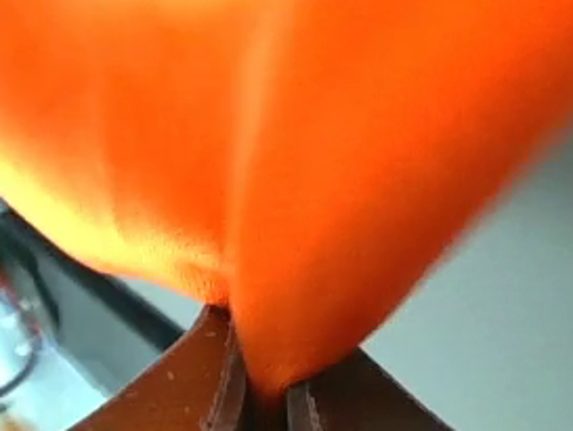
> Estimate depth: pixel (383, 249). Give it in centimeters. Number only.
12.3
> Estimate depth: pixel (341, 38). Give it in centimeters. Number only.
13.6
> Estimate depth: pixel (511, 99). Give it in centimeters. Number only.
12.9
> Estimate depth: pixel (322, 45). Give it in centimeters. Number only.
13.7
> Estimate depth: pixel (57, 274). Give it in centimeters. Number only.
49.2
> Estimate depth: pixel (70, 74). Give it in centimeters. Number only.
19.2
